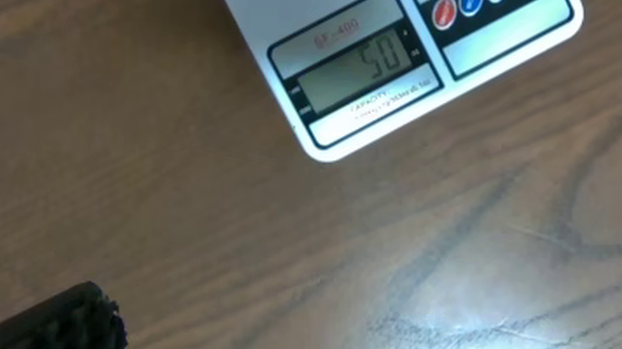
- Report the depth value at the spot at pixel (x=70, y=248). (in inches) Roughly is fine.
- 12 inches
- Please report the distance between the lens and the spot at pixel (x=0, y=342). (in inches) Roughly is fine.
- 3 inches
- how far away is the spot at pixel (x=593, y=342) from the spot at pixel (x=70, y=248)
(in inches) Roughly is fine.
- 10 inches
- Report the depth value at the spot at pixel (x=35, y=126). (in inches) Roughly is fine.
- 12 inches
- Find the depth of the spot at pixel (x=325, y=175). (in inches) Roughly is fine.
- 11 inches
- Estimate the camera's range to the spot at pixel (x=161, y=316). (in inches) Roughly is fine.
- 12 inches
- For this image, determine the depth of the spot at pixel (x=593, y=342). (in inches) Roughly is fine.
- 11 inches
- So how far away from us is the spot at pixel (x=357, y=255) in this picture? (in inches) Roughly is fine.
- 11 inches
